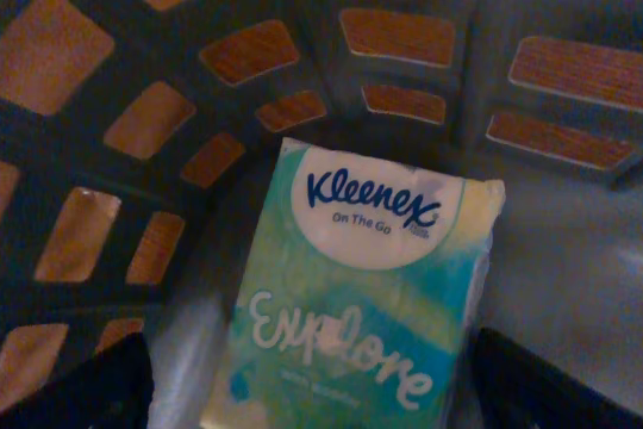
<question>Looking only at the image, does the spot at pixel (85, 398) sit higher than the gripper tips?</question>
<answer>No.</answer>
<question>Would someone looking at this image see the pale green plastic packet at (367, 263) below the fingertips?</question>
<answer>No.</answer>
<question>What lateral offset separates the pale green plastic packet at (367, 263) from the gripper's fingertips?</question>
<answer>It's 0.5 in to the right.</answer>
